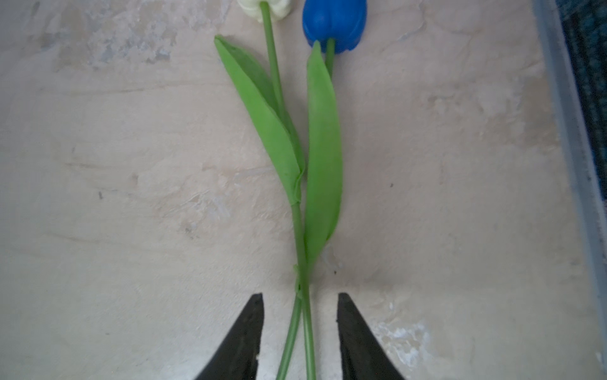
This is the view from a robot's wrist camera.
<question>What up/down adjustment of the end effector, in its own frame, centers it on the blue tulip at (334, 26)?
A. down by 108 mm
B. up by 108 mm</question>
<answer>B</answer>
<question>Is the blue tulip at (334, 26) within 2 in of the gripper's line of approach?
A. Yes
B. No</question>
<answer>B</answer>
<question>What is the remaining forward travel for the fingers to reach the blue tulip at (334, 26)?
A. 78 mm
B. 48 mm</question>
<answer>A</answer>
